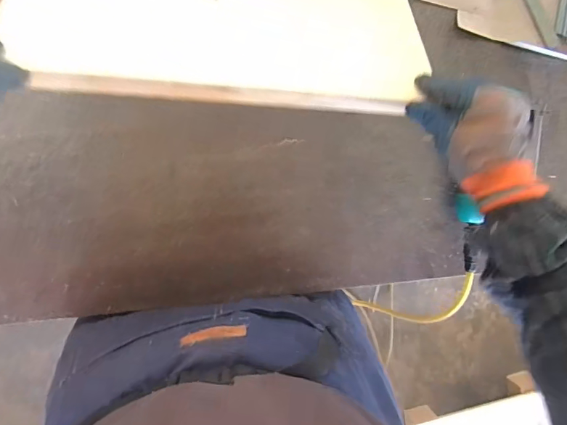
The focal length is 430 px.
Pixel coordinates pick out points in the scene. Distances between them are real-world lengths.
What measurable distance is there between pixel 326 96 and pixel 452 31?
0.308 m

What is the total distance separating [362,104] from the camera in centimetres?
44.0

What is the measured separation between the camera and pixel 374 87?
0.544m

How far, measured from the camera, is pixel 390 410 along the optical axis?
448mm

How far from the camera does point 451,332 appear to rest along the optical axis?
148.2 centimetres

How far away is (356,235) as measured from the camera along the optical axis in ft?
2.013

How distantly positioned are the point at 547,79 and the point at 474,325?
1.042 m

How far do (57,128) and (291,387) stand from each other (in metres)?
0.424

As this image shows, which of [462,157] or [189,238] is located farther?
[189,238]

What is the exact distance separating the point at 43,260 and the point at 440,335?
1309mm

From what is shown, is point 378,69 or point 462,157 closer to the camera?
point 462,157

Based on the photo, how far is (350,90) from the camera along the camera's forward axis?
54.7 cm

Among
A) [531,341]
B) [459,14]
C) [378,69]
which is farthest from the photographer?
[459,14]

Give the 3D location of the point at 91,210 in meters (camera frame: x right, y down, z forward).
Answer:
(-0.247, -0.003, 0.557)

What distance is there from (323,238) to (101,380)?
0.320m

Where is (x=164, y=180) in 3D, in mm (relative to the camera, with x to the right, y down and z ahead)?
(-155, -42, 560)

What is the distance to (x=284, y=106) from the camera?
0.434 meters

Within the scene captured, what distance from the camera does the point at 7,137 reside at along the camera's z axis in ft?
1.748

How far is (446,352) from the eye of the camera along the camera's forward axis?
1487mm

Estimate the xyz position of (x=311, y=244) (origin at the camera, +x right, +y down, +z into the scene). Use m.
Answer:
(0.040, 0.043, 0.600)

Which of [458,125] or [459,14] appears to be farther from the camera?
[459,14]

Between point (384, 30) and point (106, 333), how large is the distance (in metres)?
0.504

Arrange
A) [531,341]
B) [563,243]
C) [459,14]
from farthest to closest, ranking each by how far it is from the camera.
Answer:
[459,14]
[531,341]
[563,243]
